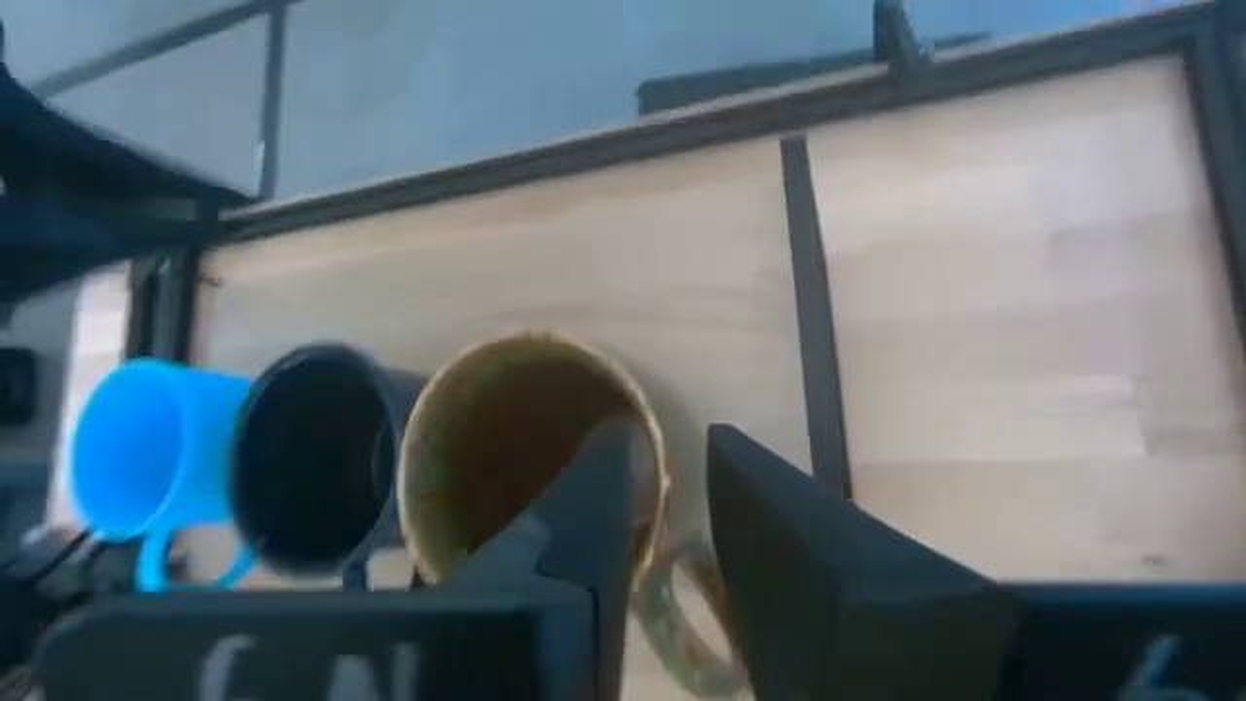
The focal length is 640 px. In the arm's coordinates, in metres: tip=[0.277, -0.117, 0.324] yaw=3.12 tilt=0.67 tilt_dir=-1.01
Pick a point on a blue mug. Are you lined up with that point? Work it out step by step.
Blue mug: pixel (152, 431)
Going straight down, the gripper lands at: (844, 466)
Gap right in the image: about -0.330 m
Gap up in the image: about 0.015 m
Image right, in the arm's axes = (cos(yaw), sin(yaw)) = (cos(3.12), sin(3.12)) = (-1.000, 0.022)
Image up, in the arm's axes = (-sin(yaw), cos(yaw)) = (-0.022, -1.000)
Move = gap right * image right + gap up * image up = -0.330 * (-1.000, 0.022) + 0.015 * (-0.022, -1.000) = (0.330, -0.022) m
Target = tip + move = (0.277, -0.117) + (0.330, -0.022) = (0.607, -0.139) m
Distance to move = sqrt(0.330^2 + (-0.022)^2) = 0.331 m
Lined up (within 0.02 m)? 0.331 >= 0.02, so no
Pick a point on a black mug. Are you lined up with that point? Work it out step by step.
Black mug: pixel (326, 407)
Going straight down, the gripper lands at: (844, 466)
Gap right in the image: about -0.233 m
Gap up in the image: about 0.027 m
Image right, in the arm's axes = (cos(yaw), sin(yaw)) = (cos(3.12), sin(3.12)) = (-1.000, 0.022)
Image up, in the arm's axes = (-sin(yaw), cos(yaw)) = (-0.022, -1.000)
Move = gap right * image right + gap up * image up = -0.233 * (-1.000, 0.022) + 0.027 * (-0.022, -1.000) = (0.232, -0.032) m
Target = tip + move = (0.277, -0.117) + (0.232, -0.032) = (0.509, -0.149) m
Distance to move = sqrt(0.232^2 + (-0.032)^2) = 0.234 m
Lined up (within 0.02 m)? 0.234 >= 0.02, so no
